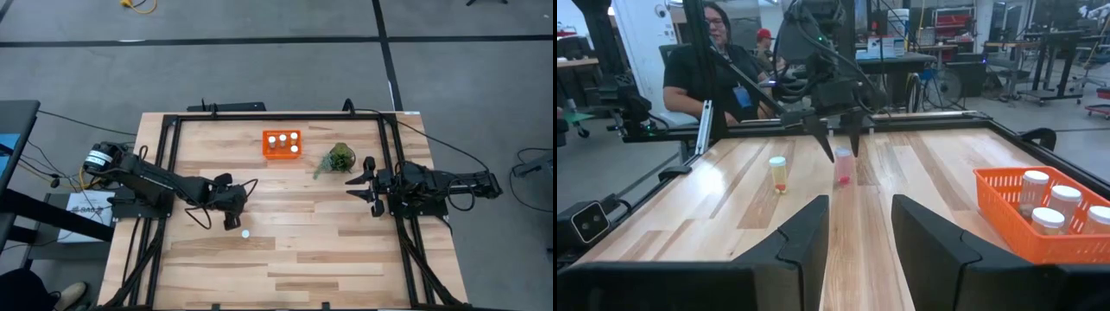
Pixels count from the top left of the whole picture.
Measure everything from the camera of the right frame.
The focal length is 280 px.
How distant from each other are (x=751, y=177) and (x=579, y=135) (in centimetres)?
453.2

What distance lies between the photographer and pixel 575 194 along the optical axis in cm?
221.8

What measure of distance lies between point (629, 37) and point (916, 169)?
3930 mm

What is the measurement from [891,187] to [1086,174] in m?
0.323

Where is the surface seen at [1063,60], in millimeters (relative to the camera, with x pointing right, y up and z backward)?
(3029, 1264, -3656)

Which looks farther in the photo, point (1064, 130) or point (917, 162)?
point (1064, 130)

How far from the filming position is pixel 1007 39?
11.351ft

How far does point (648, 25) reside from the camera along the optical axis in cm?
323.1

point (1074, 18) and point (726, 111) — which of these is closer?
point (726, 111)

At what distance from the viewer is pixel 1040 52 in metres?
3.426

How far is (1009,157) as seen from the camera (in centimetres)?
56.6

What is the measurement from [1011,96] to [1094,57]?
104.6 centimetres

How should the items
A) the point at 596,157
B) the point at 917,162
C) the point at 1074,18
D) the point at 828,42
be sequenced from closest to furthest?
1. the point at 828,42
2. the point at 917,162
3. the point at 596,157
4. the point at 1074,18

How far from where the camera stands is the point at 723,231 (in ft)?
1.287

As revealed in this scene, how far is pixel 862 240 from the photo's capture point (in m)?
0.364

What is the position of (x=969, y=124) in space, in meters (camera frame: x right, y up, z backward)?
(0.365, 0.086, -0.751)

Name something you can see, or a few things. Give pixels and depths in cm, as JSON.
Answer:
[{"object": "pink-tinted pill bottle", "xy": [842, 166], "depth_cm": 48.8}, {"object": "person", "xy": [722, 69], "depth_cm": 71.5}]

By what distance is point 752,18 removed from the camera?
3.408 m
